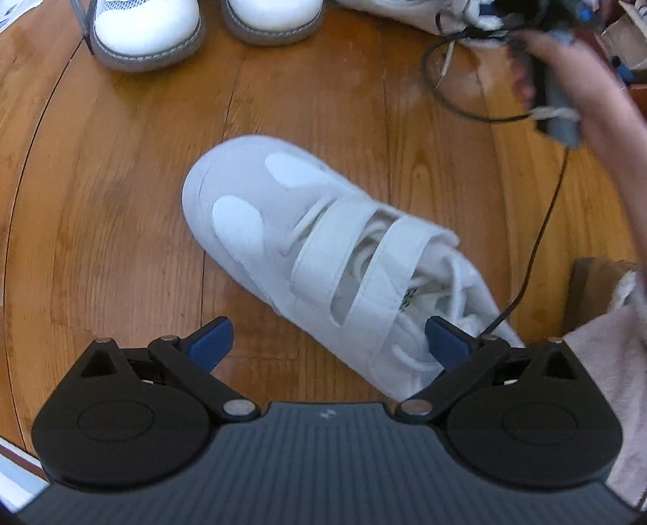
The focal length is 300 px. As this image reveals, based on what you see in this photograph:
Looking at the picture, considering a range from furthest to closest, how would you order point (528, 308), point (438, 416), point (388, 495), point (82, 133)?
point (528, 308)
point (82, 133)
point (438, 416)
point (388, 495)

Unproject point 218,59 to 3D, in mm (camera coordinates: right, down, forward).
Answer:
(-93, -178, 210)

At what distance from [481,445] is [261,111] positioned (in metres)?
0.24

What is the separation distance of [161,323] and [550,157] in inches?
17.83

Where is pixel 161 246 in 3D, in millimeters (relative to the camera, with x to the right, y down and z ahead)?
(-114, -12, 190)

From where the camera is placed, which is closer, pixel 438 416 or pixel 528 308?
pixel 438 416

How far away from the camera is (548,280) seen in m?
0.27

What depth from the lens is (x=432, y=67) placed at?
26.1 centimetres

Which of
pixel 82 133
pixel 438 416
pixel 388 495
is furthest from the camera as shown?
pixel 82 133

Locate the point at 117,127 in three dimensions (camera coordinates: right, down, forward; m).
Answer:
(-0.170, -0.111, 0.187)

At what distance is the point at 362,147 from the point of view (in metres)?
0.23

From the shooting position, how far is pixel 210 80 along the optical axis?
0.21 m

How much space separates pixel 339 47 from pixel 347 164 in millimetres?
133

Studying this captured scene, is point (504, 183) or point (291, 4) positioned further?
point (504, 183)

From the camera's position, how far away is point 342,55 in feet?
0.78

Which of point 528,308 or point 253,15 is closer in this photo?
point 253,15

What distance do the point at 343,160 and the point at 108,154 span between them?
190 mm

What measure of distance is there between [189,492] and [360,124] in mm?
252

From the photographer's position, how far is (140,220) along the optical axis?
18.8 cm

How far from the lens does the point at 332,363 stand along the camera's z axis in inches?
8.06

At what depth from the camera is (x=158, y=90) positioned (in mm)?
197

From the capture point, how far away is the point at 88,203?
0.18 meters

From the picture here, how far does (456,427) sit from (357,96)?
0.25 meters
